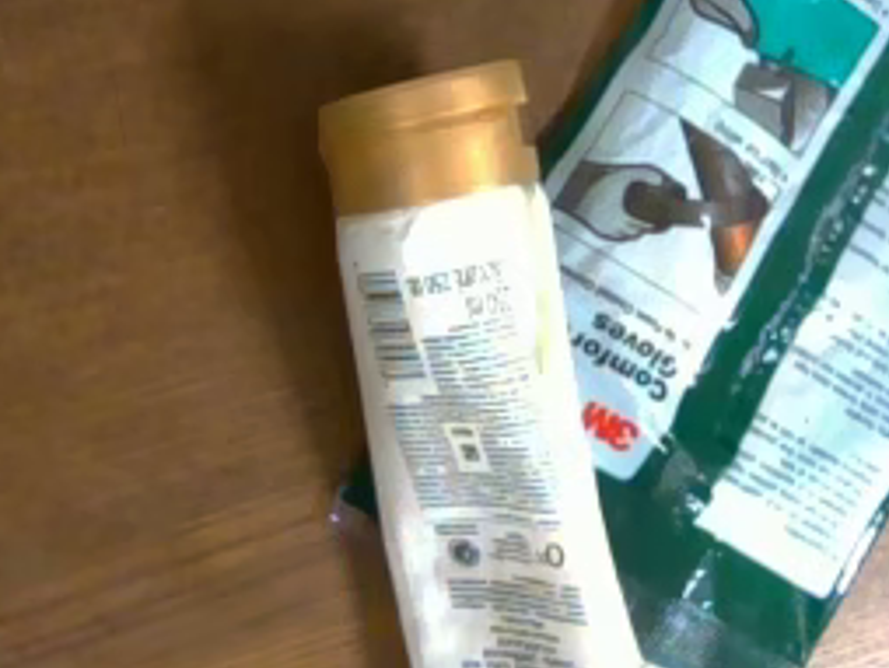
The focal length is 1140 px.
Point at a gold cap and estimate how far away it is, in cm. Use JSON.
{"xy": [421, 138], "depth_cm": 24.0}
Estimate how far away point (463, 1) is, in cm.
28.7
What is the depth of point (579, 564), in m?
0.252
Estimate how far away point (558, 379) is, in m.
0.246
